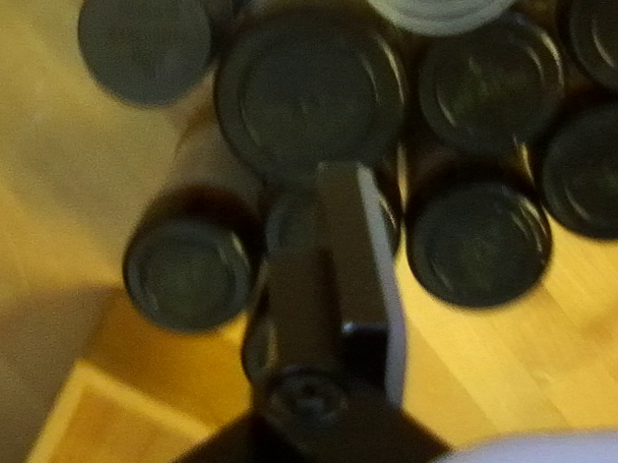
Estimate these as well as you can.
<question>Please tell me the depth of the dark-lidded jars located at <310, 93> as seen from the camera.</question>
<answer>Roughly 0.285 meters from the viewpoint.</answer>
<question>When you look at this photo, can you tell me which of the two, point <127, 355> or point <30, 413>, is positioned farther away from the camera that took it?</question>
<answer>That's point <30, 413>.</answer>
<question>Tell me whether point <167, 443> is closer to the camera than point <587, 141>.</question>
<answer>no</answer>
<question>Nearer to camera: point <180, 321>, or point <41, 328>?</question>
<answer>point <180, 321></answer>
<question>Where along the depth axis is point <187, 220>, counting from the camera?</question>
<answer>Roughly 0.328 meters from the viewpoint.</answer>
